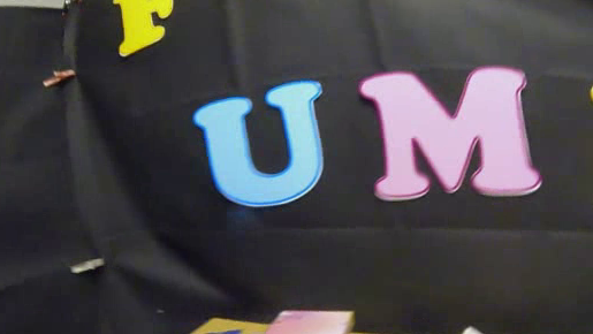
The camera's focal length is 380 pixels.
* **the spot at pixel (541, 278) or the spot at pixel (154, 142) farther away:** spot at pixel (154, 142)
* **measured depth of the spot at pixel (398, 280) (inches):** 32.8
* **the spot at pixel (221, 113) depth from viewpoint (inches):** 39.7
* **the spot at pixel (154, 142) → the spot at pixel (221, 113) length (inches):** 10.5
